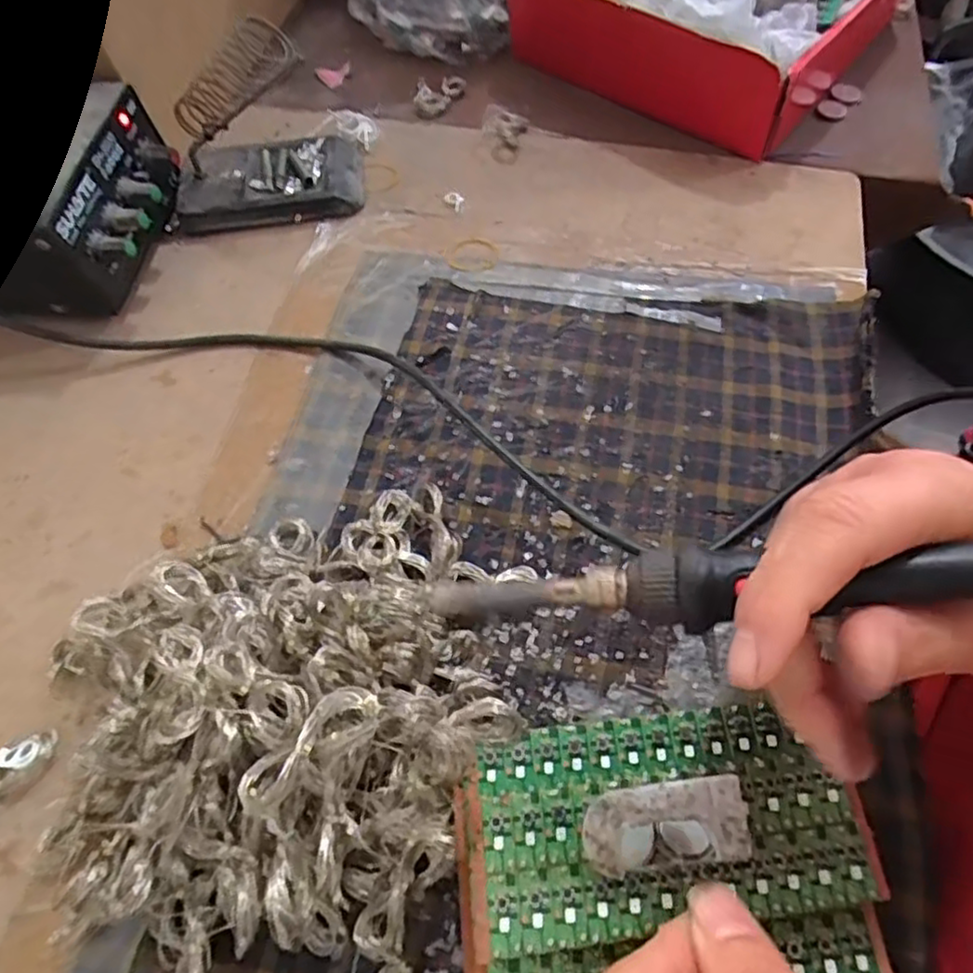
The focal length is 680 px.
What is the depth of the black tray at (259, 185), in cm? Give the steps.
Edge pixels: (178, 193), (364, 176)
Physical size ~ 11.6 cm
Size in the image = sqrt((364 - 178)**2 + (193 - 176)**2) = 187 px
Depth = focal length * physical size / size in the image = 680 * 11.6 / 187 = 42.2 cm
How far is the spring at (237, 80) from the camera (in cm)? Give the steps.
Edge pixels: (282, 29), (181, 130)
Physical size ~ 7.9 cm
Size in the image = sqrt((282 - 181)**2 + (130 - 29)**2) = 143 px
Depth = focal length * physical size / size in the image = 680 * 7.9 / 143 = 37.6 cm
